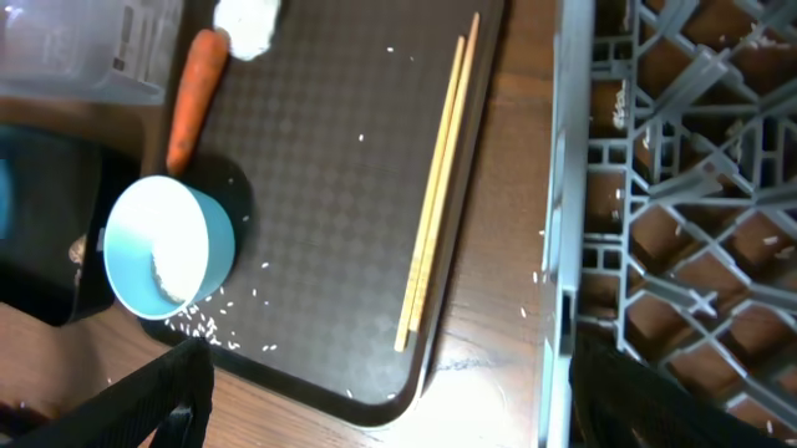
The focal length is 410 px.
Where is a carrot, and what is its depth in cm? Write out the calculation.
Position in the image: (208, 51)
Edges: (178, 97), (207, 106)
Size in pixels = sqrt((207 - 178)^2 + (106 - 97)^2) = 30 px
Actual size: about 2.6 cm
Depth = focal length * actual size / size in pixels = 410 * 2.6 / 30 = 35.5 cm
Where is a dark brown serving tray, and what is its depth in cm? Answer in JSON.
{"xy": [314, 161], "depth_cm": 34.0}
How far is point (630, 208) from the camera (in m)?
0.253
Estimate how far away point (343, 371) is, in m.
0.324
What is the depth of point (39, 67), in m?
0.469
